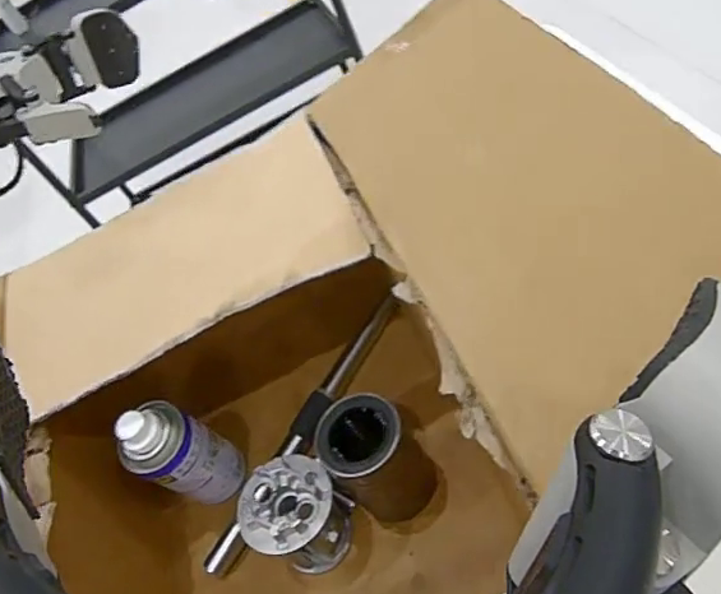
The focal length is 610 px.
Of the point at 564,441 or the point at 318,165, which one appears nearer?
the point at 564,441

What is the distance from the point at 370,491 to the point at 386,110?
0.685ft

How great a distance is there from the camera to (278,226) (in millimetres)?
337

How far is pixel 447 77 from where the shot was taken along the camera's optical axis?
1.068 ft

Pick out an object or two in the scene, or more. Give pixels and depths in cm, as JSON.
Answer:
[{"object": "spray can", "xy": [178, 454], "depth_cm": 35.2}]

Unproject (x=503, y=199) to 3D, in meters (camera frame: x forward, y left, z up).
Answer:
(0.268, -0.060, 0.040)

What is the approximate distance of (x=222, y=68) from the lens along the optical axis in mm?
1537

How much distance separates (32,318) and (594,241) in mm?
317

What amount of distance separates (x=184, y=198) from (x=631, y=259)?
0.265 m

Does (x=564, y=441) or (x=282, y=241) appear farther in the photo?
(x=282, y=241)

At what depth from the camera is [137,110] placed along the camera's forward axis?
1.554m

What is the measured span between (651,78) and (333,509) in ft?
4.892

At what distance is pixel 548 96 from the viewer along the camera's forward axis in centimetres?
28.5

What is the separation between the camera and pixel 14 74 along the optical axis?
0.402 metres

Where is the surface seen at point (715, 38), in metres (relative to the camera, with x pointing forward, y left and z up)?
(1.474, -0.874, 0.632)

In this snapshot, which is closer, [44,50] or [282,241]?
[282,241]

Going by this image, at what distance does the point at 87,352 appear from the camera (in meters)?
0.331

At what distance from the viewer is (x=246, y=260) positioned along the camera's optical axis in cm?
33.1
